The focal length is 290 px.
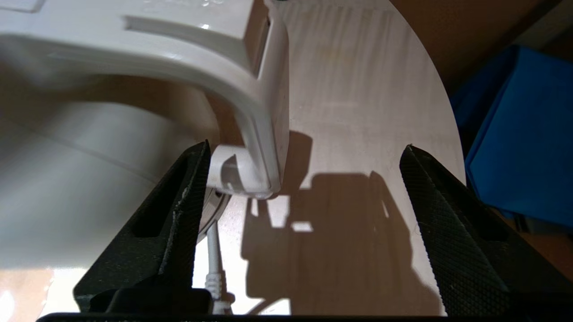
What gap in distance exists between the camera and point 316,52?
0.274 m

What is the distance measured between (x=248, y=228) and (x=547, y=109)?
19.31 inches

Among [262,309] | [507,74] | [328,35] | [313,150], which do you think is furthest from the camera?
[507,74]

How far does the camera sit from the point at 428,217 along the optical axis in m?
0.098

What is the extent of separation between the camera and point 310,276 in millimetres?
213

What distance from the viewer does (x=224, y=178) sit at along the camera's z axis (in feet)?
0.526

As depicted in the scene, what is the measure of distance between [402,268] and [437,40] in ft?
1.526

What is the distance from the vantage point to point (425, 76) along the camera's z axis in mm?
265

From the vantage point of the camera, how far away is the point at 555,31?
17.25 inches

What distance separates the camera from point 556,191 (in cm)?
46.6

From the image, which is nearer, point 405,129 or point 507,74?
point 405,129

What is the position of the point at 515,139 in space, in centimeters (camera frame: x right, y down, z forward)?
(35.0, -3.8, 43.6)

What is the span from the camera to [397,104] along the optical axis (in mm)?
256

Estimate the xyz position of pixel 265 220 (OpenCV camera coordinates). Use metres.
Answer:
(-0.017, 0.045, 0.226)

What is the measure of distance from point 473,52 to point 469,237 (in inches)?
23.45

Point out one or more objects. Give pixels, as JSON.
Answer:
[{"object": "handle", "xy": [261, 112]}]

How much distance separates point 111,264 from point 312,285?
0.553 ft

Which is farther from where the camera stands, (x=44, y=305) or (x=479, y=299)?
(x=44, y=305)
